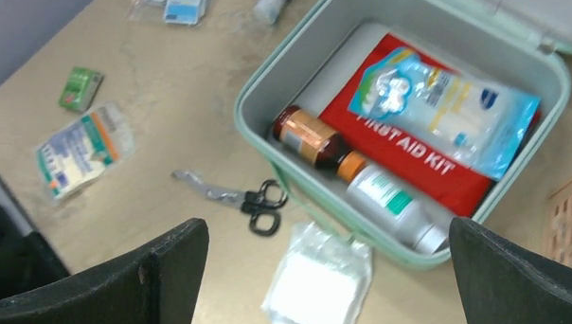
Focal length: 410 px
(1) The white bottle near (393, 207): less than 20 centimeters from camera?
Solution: no
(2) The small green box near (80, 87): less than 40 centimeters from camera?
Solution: no
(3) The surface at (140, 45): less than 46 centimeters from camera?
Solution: no
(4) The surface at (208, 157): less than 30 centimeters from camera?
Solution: no
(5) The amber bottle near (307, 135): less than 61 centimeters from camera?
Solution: yes
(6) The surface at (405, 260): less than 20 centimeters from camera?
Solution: no
